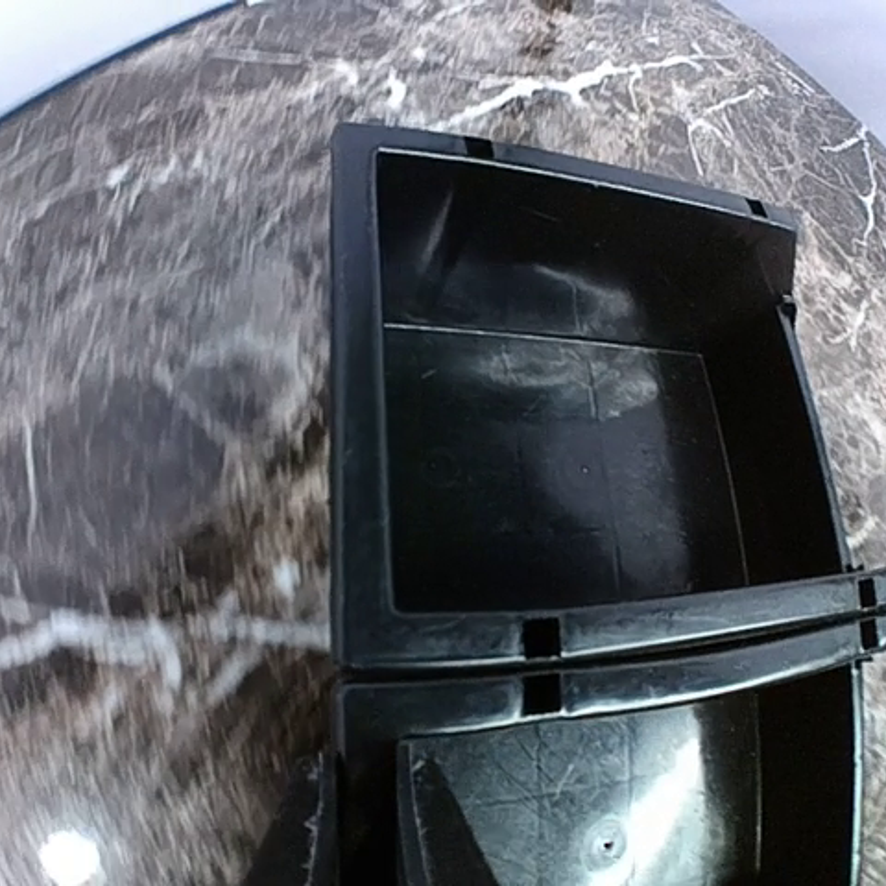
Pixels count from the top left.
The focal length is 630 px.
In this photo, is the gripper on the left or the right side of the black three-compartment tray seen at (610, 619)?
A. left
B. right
A
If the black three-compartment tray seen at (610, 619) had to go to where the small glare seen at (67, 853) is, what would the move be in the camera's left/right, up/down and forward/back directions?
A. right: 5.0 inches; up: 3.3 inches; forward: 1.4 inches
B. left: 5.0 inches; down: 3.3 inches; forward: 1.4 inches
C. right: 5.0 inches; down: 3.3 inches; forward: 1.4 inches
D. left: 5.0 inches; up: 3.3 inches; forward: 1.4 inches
B
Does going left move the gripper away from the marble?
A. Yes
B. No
B
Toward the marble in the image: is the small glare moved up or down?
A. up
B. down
A
